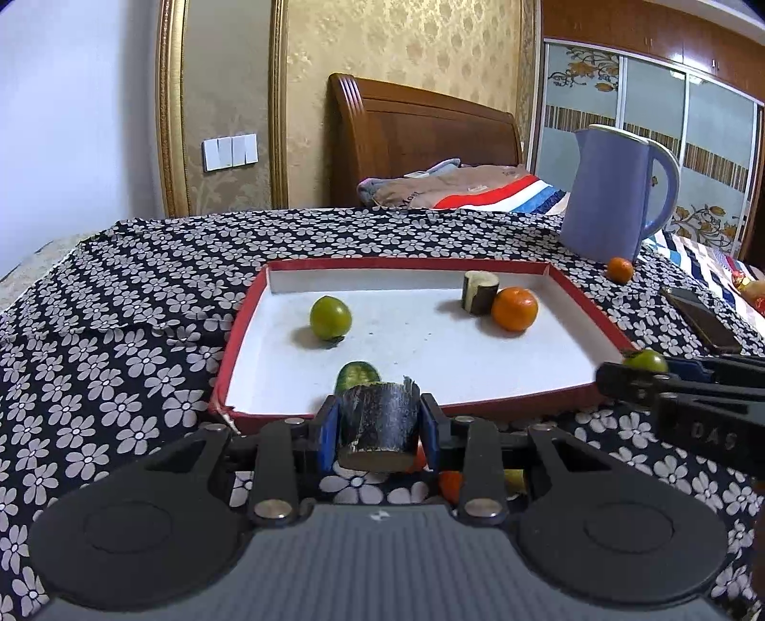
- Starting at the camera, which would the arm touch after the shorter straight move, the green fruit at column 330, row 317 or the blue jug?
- The green fruit.
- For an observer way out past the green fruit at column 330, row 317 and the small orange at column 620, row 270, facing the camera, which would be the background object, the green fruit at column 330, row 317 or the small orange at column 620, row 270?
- The green fruit.
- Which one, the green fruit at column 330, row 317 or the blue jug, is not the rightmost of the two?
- The green fruit.
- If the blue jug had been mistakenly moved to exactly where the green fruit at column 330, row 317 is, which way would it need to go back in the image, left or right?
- Right.
